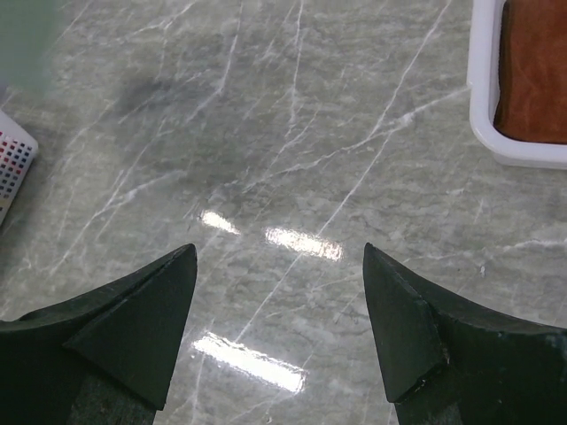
The point at (260, 45) closer than the point at (117, 319)? Reply YES or NO.
NO

What's the distance from my viewpoint to the point at (159, 405)? Roughly is fine.
110 millimetres

How far is it from the point at (28, 132) over to the point at (293, 315)? Roughly is fine.
570 millimetres

distance from camera to the point at (28, 132)? Roughly is fine.
602 millimetres

From where this photo was taken, how far away is the point at (293, 315)? Roughly is fine.
379 millimetres

Let me know the depth of the point at (513, 212). Roughly is fine.
345 millimetres

